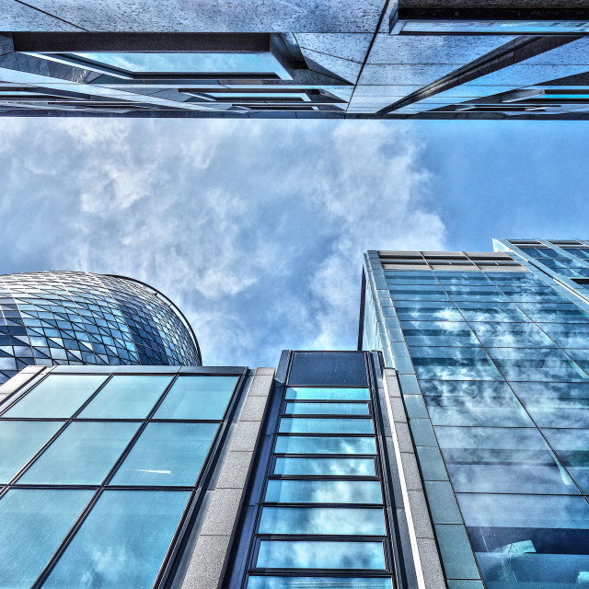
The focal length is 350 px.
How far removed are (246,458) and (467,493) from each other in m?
6.63

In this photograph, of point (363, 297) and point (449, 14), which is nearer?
point (449, 14)

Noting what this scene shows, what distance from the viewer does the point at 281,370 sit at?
1395 cm

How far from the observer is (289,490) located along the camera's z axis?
28.7 feet

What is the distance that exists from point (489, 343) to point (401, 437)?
34.4 ft

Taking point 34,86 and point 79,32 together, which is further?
point 34,86

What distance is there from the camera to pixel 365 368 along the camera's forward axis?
46.4 ft

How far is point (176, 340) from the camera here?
7738 cm

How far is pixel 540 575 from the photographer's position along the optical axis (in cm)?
831

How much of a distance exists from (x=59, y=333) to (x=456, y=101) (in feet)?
185

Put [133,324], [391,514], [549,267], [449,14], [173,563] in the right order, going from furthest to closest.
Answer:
[133,324] > [549,267] > [391,514] > [173,563] > [449,14]

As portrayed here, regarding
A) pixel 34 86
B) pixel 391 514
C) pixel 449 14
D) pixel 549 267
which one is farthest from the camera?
pixel 549 267

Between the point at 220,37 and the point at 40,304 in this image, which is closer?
the point at 220,37

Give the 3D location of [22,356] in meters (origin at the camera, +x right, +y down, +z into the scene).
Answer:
(-34.20, 7.81, 43.59)

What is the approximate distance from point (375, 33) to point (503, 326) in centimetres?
1779

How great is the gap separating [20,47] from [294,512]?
1209 centimetres

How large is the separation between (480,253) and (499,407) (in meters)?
20.5

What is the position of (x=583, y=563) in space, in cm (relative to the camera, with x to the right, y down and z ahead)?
(712, 662, 852)

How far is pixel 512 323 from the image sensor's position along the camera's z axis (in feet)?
64.1

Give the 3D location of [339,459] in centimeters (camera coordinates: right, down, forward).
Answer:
(124, 459, 962)

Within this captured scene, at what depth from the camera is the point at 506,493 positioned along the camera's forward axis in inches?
406

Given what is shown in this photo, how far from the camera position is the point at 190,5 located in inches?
209

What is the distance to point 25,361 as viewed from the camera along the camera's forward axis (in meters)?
43.4
